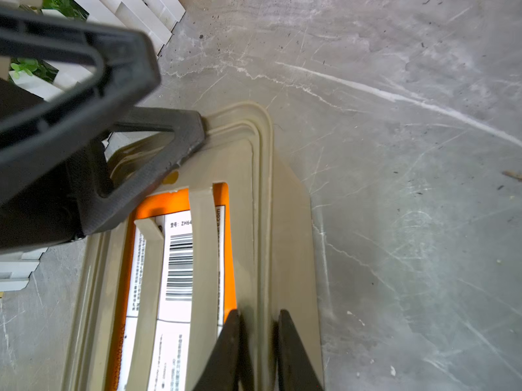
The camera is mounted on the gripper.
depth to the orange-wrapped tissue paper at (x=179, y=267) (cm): 12
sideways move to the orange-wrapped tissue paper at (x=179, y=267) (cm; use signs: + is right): -4
